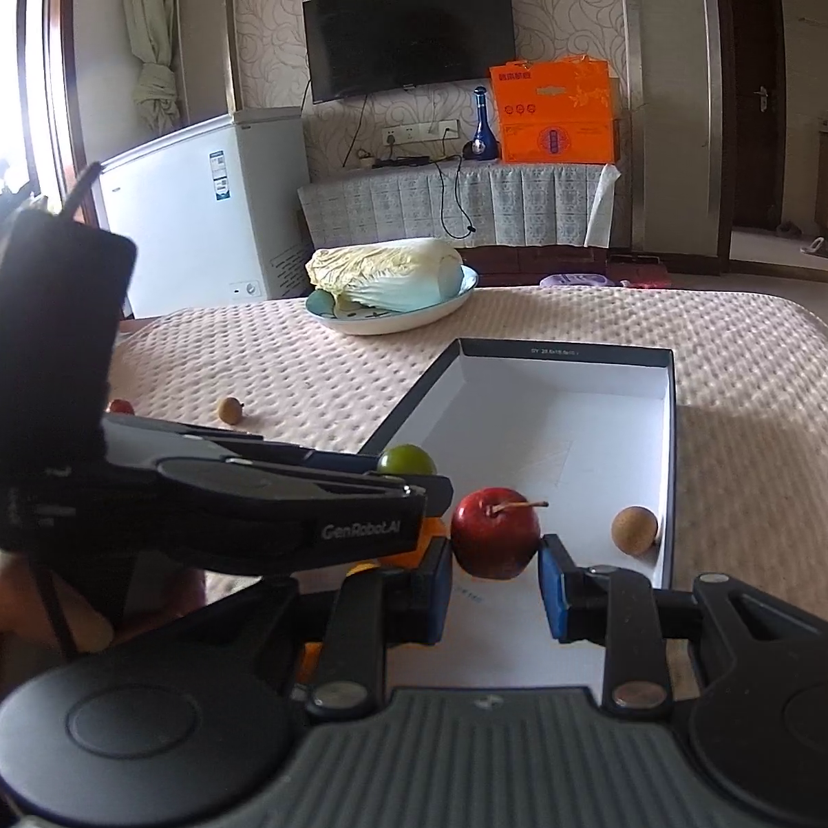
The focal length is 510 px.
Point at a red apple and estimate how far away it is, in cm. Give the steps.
Pixel: (496, 529)
Edges: (484, 577), (505, 488)
Apparent span = sqrt((505 - 484)**2 + (577 - 488)**2) = 91 px
Physical span ~ 2.6 cm
Depth = focal length * physical span / apparent span = 510 * 2.6 / 91 = 14.6 cm
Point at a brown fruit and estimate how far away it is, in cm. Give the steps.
Pixel: (634, 529)
Edges: (619, 548), (650, 511)
Apparent span = sqrt((650 - 619)**2 + (548 - 511)**2) = 48 px
Physical span ~ 2.4 cm
Depth = focal length * physical span / apparent span = 510 * 2.4 / 48 = 25.5 cm
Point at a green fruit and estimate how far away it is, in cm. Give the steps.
Pixel: (405, 458)
Edges: (378, 460), (431, 459)
Apparent span = sqrt((431 - 378)**2 + (460 - 459)**2) = 53 px
Physical span ~ 2.5 cm
Depth = focal length * physical span / apparent span = 510 * 2.5 / 53 = 24.1 cm
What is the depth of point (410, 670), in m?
0.21
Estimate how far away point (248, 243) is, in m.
1.69
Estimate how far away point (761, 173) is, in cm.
270.6
